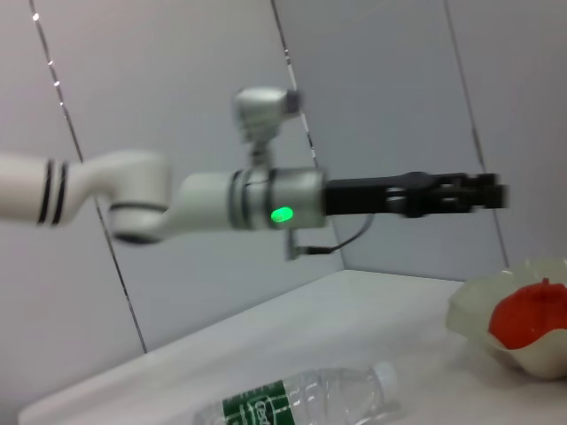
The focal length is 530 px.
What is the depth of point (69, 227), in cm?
83.5
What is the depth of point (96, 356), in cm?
85.1
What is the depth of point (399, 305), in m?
0.754
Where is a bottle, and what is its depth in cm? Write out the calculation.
Location: (323, 396)
Endpoints: (198, 412), (396, 390)
Apparent size = sqrt((396 - 198)**2 + (412 - 390)**2) = 199 px
True size ~ 16.9 cm
Depth = focal length * true size / apparent size = 530 * 16.9 / 199 = 45.0 cm
